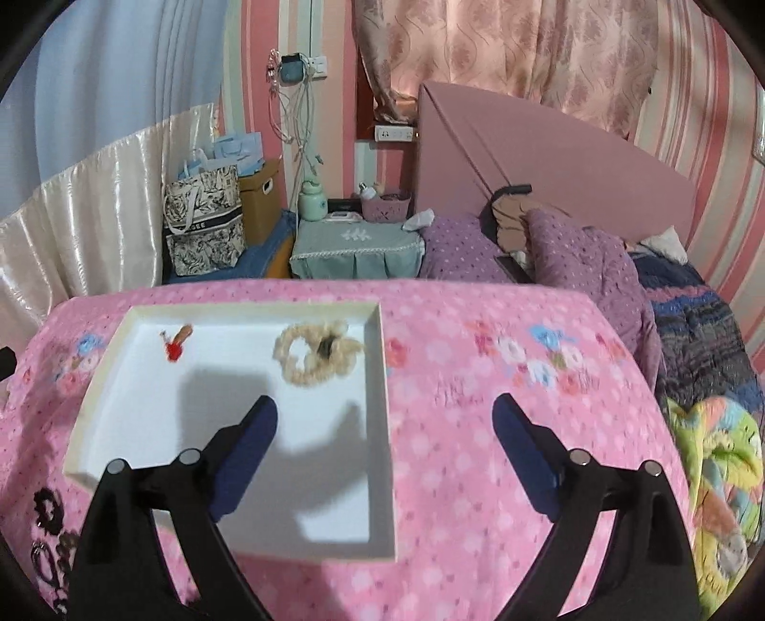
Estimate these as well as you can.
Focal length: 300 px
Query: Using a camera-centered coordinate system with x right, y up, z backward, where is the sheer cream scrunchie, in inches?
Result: (-1.9, -1.5, -11.0)
